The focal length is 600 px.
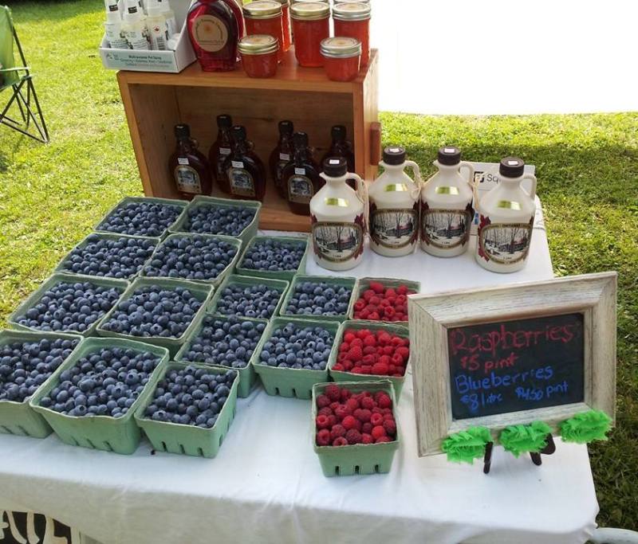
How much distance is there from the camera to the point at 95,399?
1.06 m

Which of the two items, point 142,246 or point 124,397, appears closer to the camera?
point 124,397

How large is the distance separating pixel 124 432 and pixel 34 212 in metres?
2.54

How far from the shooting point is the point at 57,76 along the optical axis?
496cm

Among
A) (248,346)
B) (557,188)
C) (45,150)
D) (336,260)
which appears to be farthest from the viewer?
(45,150)

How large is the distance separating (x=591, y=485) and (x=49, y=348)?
3.42ft

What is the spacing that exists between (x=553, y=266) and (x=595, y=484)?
1.07m

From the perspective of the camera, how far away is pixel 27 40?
5809mm

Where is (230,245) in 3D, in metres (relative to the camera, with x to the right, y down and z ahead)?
(-0.22, -0.07, 1.50)

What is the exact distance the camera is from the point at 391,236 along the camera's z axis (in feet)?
4.92

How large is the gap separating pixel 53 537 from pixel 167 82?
1080mm

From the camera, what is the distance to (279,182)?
70.0 inches

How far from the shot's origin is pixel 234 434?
112cm

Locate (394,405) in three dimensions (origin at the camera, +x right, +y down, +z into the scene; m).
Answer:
(0.13, 0.23, 1.04)

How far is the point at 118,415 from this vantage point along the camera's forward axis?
103 cm

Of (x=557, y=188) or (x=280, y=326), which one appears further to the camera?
(x=557, y=188)

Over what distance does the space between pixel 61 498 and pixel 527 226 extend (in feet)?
3.65

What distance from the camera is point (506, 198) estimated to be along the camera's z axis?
1334 millimetres

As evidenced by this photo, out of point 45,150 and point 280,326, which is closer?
point 280,326

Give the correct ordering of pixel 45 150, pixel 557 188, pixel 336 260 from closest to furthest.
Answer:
pixel 336 260
pixel 557 188
pixel 45 150

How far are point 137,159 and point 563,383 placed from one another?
1.29 metres

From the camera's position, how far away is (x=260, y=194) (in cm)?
179

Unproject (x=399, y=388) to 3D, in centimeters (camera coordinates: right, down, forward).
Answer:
(15, 22, 111)
